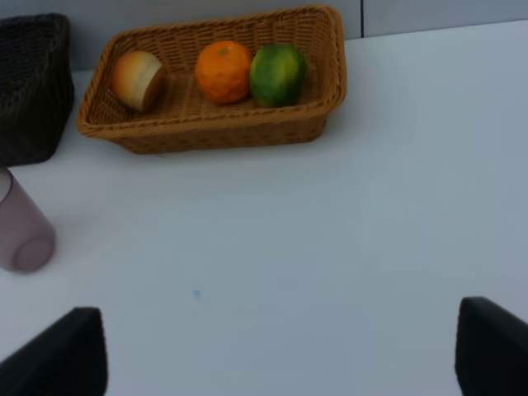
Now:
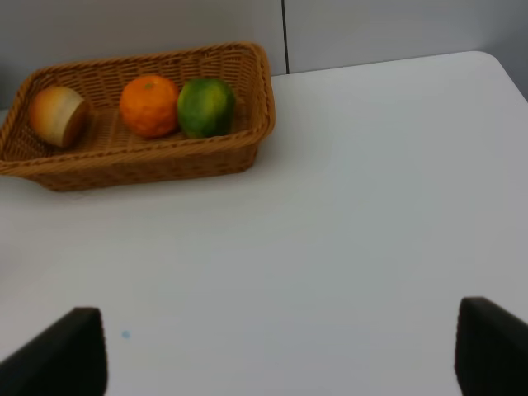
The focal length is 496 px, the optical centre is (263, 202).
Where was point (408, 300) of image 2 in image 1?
[472, 281]
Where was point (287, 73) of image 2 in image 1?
[362, 36]
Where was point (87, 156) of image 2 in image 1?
[164, 122]
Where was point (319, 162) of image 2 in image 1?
[390, 134]
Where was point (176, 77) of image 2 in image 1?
[250, 41]
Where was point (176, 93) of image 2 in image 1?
[249, 59]
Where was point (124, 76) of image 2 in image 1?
[200, 40]
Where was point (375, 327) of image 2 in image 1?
[435, 305]
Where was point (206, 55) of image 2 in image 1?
[280, 19]
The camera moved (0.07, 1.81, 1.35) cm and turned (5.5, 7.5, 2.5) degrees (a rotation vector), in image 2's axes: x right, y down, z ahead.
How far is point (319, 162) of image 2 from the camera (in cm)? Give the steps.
Match in image 1: (390, 134)
Lens distortion: small
With the camera's turn undone = (390, 134) rotated by (-5.5, -7.5, -2.5) degrees = (320, 179)
Parallax in y = 179 - 162 = 17 px
Pixels from centre = 179 - 202 = -23 px
Depth = (focal length * move down - pixels from centre * move ahead) / parallax = (496 * 1.81 - (-23) * 1.35) / 17 = (897.76 - (-31.05)) / 17 = 928.81 / 17 = 54.6 cm
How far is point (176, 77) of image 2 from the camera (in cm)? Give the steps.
Match in image 1: (250, 41)
Lens distortion: small
With the camera's turn undone = (250, 41) rotated by (-5.5, -7.5, -2.5) degrees = (180, 93)
Parallax in y = 93 - 77 = 16 px
Pixels from centre = 93 - 202 = -109 px
Depth = (focal length * move down - pixels from centre * move ahead) / parallax = (496 * 1.81 - (-109) * 1.35) / 16 = (897.76 - (-147.15)) / 16 = 1044.91 / 16 = 65.3 cm
